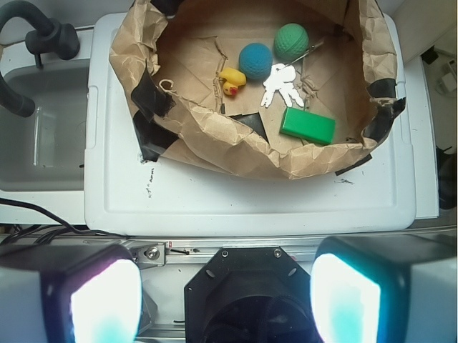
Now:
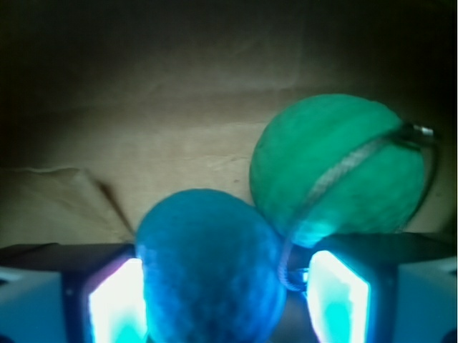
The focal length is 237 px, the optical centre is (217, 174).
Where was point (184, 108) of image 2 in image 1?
[237, 22]
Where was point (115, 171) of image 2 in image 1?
[216, 38]
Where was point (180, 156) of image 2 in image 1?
[235, 35]
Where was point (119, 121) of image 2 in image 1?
[218, 23]
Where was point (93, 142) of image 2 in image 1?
[210, 29]
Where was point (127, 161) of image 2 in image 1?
[220, 35]
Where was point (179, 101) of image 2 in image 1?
[236, 19]
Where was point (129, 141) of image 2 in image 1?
[221, 30]
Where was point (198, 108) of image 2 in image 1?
[241, 22]
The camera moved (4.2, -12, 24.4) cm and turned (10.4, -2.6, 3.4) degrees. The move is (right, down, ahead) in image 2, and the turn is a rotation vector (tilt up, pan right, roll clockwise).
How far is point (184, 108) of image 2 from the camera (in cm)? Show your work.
In image 1: (237, 22)
Lens distortion: too large to triangulate
Depth by eye ≈ 8.3 cm
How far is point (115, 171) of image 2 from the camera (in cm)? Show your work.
In image 1: (216, 38)
Lens distortion: small
Corrected for the turn = (216, 38) rotated by (-10.4, 2.6, -3.4) degrees = (220, 90)
Parallax in x = 220 − 115 = 105 px
Pixels from centre = 220 − 217 = 3 px
Depth = (focal length × move right − pixels from centre × move ahead) / parallax = (237 × 4.2 − 3 × 24.4) / 105 = (995.4 − 73.2) / 105 = 922.2 / 105 = 8.8 cm
